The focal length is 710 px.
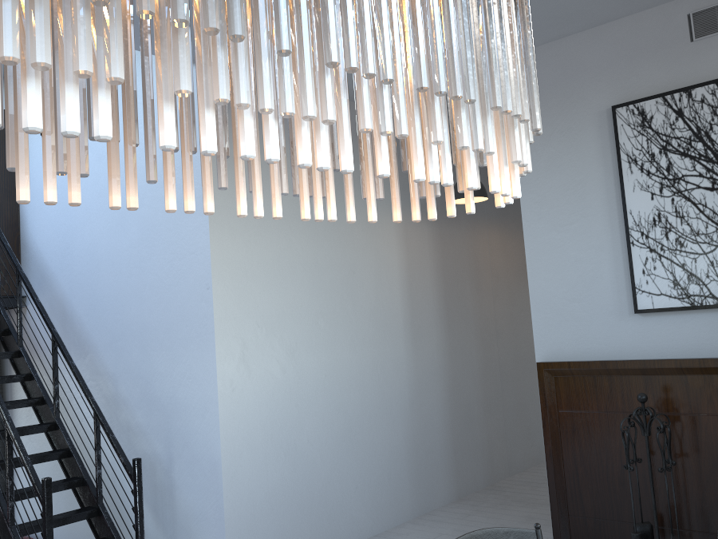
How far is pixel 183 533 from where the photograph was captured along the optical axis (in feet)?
14.8

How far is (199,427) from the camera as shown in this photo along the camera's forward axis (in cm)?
442

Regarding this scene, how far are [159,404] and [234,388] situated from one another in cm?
65

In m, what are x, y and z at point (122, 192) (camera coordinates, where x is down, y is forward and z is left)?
(-0.55, 5.05, 1.69)

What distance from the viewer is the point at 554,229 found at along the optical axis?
4.62 metres

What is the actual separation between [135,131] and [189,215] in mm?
3896

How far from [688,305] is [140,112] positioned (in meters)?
3.75

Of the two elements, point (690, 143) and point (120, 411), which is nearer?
point (690, 143)

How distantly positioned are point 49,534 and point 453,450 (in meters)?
3.36

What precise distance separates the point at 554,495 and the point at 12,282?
15.2 feet

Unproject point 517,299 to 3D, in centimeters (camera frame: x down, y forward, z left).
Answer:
(31, 728, -163)

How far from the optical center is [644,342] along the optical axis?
4239 mm

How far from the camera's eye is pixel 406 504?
5.57m

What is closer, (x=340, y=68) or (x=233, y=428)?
(x=340, y=68)

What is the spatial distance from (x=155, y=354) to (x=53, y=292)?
1.51 meters

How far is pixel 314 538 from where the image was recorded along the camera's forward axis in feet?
15.7

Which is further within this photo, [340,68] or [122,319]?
[122,319]

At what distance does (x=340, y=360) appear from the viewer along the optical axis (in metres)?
5.17

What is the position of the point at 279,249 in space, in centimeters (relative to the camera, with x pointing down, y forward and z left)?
(-14, 482, 54)

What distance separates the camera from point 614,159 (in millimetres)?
4360

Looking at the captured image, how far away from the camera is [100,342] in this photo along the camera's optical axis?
5206mm

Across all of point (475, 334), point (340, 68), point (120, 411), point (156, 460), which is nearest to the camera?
point (340, 68)

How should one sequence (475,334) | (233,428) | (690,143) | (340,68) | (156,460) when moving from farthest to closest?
(475,334), (156,460), (233,428), (690,143), (340,68)
